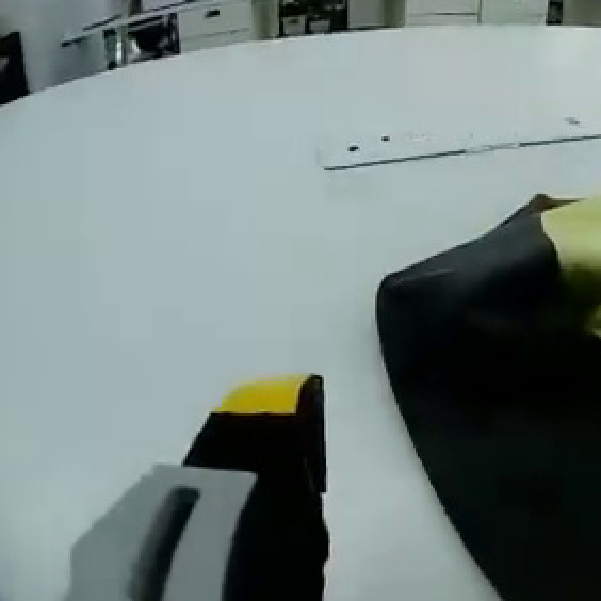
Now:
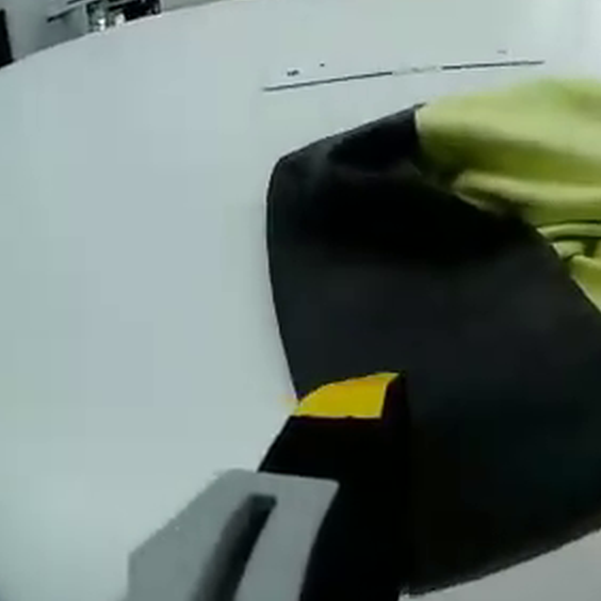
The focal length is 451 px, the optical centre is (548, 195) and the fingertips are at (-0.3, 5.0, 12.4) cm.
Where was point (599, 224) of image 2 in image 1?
out of view
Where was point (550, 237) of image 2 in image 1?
out of view
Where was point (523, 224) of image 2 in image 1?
out of view
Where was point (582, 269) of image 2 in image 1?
out of view
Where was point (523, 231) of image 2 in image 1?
out of view
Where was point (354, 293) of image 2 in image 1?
[502, 450]
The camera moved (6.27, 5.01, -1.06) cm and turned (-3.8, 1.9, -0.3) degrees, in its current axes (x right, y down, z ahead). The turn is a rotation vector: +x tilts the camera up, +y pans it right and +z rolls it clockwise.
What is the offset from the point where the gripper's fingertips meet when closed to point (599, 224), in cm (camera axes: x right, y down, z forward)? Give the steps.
Same point in image 1: out of view, so can't triangulate
Depth by eye ≈ 21.2 cm
Right of the camera = (x - centre x) · depth / focal length = (599 - 548) · 21.2 / 451 = 2.4 cm
Down from the camera = (y - centre y) · depth / focal length = (224 - 195) · 21.2 / 451 = 1.4 cm
Offset = (right, down, depth) - fingertips = (2.4, 1.4, 21.2) - (-0.3, 5.0, 12.4) = (2.7, -3.6, 8.8) cm
Between the fingers? no
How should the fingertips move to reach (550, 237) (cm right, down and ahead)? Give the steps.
Same point in image 1: out of view, so can't triangulate
Depth by eye ≈ 20.9 cm
Right of the camera = (x - centre x) · depth / focal length = (550 - 548) · 20.9 / 451 = 0.1 cm
Down from the camera = (y - centre y) · depth / focal length = (237 - 195) · 20.9 / 451 = 1.9 cm
Offset = (right, down, depth) - fingertips = (0.1, 1.9, 20.9) - (-0.3, 5.0, 12.4) = (0.4, -3.1, 8.5) cm
Between the fingers? no
